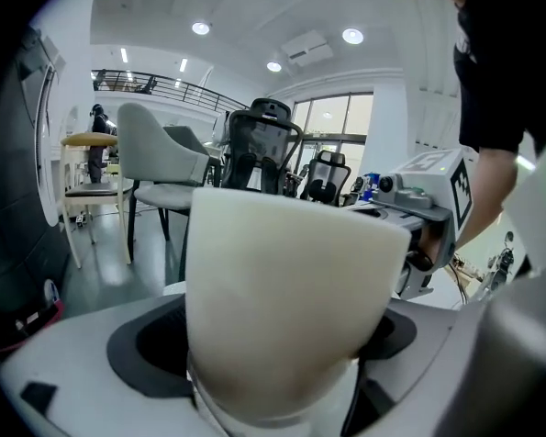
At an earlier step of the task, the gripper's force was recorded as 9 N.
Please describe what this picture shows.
A pale cup is held close to the camera by a gripper in a bright indoor space with several chairs, a railed upper level, and a person at the right beside another device.
Which is more close to camera, pixel (280, 143) or pixel (320, 117)? Answer in a sentence.
That's pixel (280, 143).
Give me the range from the camera to the cup near (285, 299). Use inches. Tell me briefly.
2.4 inches.
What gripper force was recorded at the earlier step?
The recorded gripper force was 9 N.
how far away is pixel (244, 279) from the camera in this shot
Use inches. Tell me briefly.
2.5 inches.
If you measured straight from pixel (244, 279) to the cup near (285, 299) with a ruler, what would you get, in inches? Tell me briefly.
Looks like 0.9 inches.
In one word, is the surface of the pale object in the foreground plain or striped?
Plain
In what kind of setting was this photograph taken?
A bright indoor workspace
